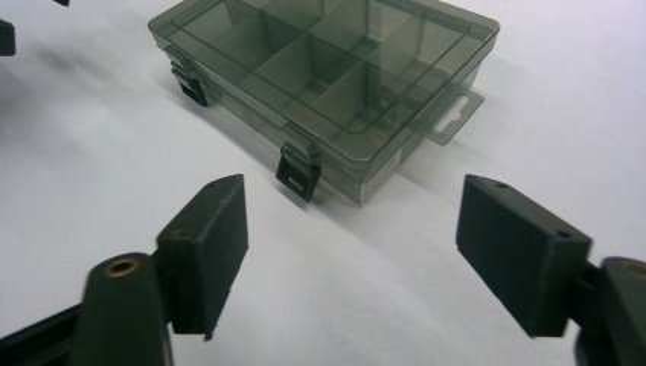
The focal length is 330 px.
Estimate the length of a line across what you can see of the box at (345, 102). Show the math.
Real span ≈ 19.6 cm
Edges: (197, 102), (482, 102)
Span in pixels = 482 − 197 = 285 px
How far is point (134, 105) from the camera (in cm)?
26.3
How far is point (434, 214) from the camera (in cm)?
18.8
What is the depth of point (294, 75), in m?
0.217
